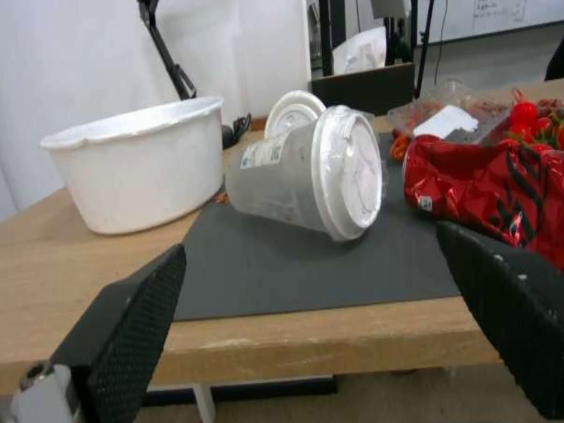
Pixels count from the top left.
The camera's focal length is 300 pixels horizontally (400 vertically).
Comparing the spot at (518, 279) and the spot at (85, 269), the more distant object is the spot at (85, 269).
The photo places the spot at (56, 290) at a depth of two hundred eighty-one millimetres.
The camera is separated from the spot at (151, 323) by ninety-three millimetres.
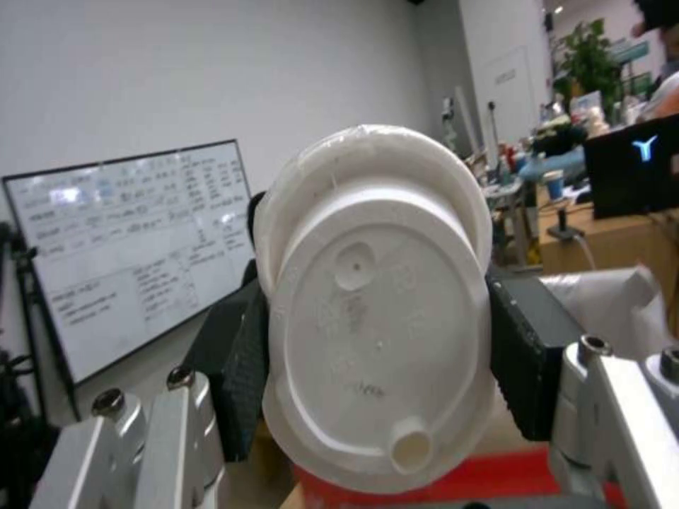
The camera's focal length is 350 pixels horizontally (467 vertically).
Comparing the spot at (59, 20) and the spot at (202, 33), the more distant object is the spot at (202, 33).
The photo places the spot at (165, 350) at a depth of two thousand three hundred fifty-seven millimetres.
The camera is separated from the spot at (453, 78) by five thousand four hundred seventy millimetres.
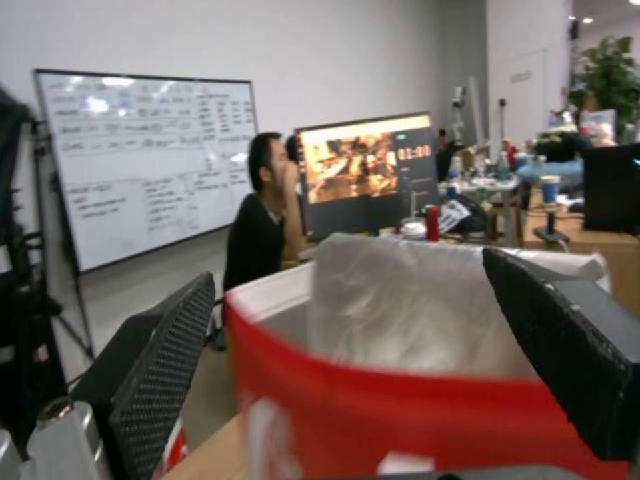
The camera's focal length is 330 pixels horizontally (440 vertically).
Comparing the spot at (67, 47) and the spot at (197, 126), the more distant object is the spot at (197, 126).
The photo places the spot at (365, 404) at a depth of one hundred seventy-one millimetres.
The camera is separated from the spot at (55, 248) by one thousand eight hundred ninety-four millimetres.
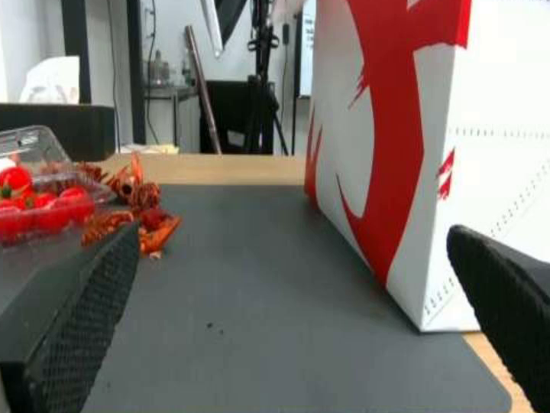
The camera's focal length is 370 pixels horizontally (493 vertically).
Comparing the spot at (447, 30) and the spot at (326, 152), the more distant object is the spot at (326, 152).
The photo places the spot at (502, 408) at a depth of one hundred eighty-seven millimetres.
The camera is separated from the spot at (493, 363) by two hundred sixteen millimetres.
